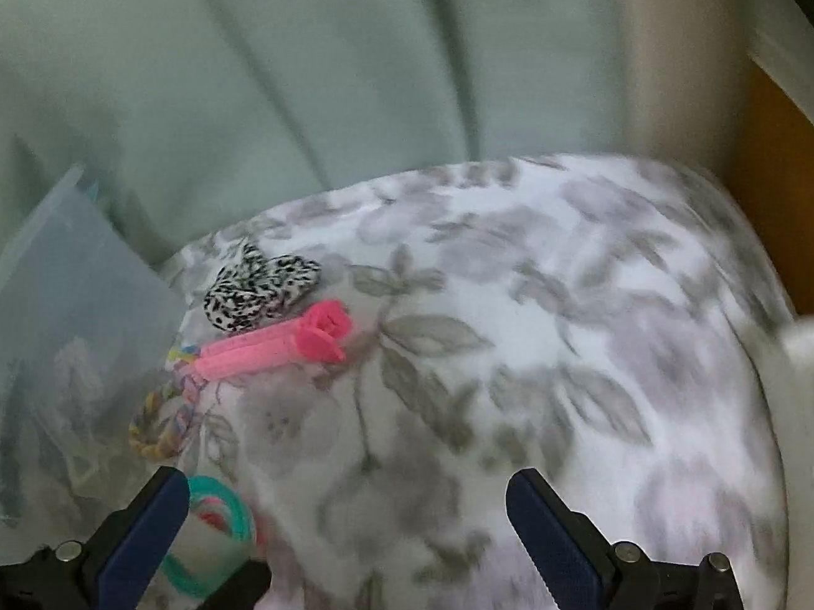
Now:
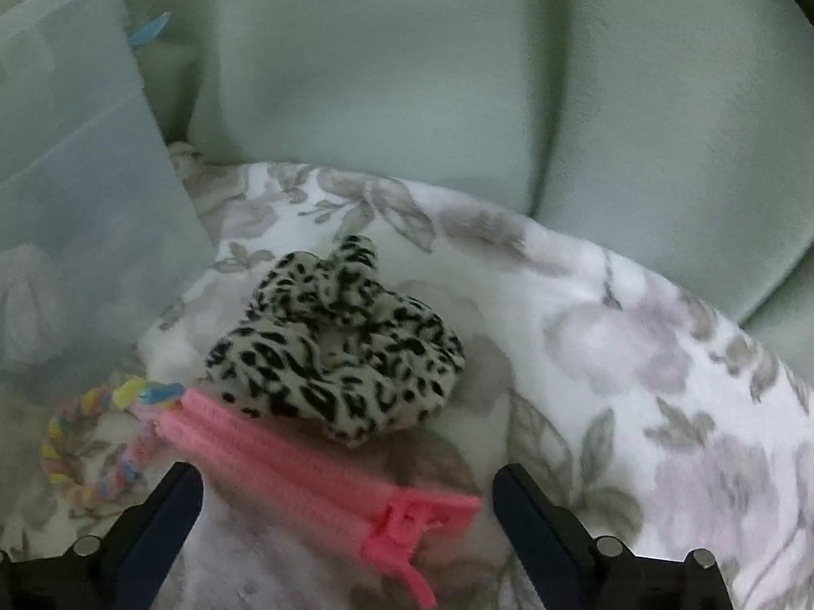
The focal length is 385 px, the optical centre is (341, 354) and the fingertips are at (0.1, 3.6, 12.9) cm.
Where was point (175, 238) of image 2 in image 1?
[161, 300]
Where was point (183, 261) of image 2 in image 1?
[170, 312]
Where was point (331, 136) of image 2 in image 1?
[217, 209]
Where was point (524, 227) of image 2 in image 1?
[327, 196]
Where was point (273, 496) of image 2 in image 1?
[254, 353]
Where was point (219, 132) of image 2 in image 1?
[154, 239]
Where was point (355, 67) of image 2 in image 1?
[211, 166]
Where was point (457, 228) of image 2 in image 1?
[298, 218]
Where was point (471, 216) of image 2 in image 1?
[300, 208]
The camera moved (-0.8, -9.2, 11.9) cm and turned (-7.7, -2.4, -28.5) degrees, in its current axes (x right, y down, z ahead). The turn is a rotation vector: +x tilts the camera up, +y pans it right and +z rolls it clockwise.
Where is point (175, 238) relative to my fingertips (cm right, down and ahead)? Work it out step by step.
Match in image 1: (161, 300)
Lens distortion: too large to triangulate
Depth: about 17.2 cm
Right of the camera: about -8.2 cm
Down from the camera: about -5.8 cm
Offset = (right, down, depth) - fingertips = (-8.2, -5.8, 17.2) - (0.1, 3.6, 12.9) = (-8.3, -9.4, 4.3) cm
Between the fingers? no
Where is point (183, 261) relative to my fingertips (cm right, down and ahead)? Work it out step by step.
Match in image 1: (170, 312)
Lens distortion: too large to triangulate
Depth: about 18.2 cm
Right of the camera: about -8.1 cm
Down from the camera: about -4.8 cm
Offset = (right, down, depth) - fingertips = (-8.1, -4.8, 18.2) - (0.1, 3.6, 12.9) = (-8.2, -8.4, 5.3) cm
Between the fingers? no
